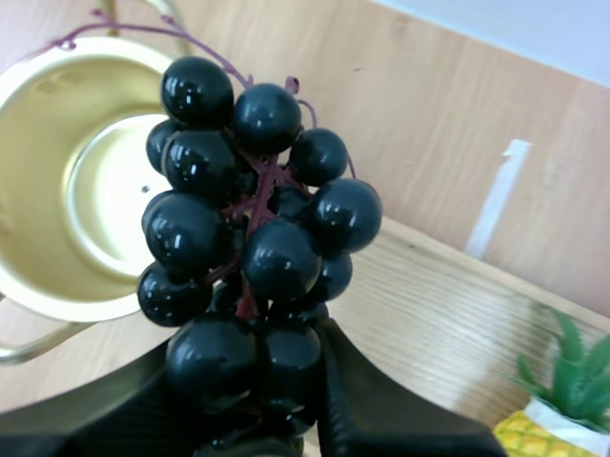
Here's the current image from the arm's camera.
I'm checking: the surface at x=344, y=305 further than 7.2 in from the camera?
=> yes
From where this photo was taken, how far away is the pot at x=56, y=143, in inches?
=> 10.2
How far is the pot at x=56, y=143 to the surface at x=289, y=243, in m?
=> 0.251
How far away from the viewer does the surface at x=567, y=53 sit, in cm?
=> 25.3
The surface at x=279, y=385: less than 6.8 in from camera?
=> yes
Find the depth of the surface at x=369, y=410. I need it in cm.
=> 6.0
